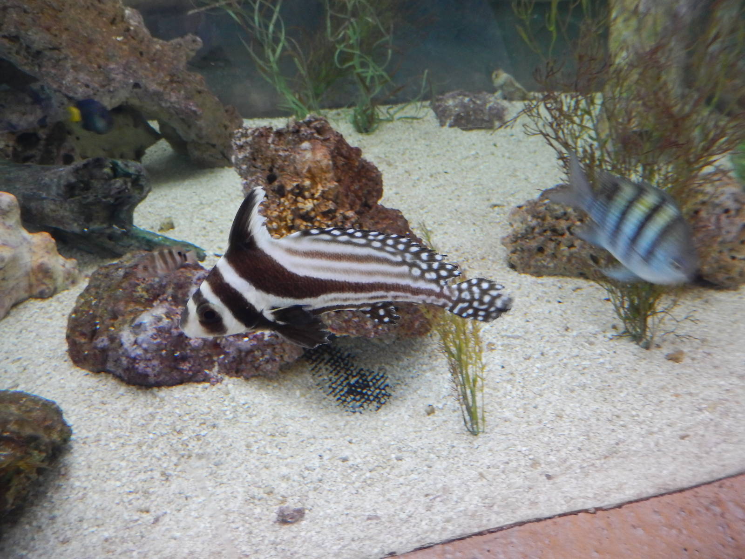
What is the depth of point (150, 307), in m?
0.515
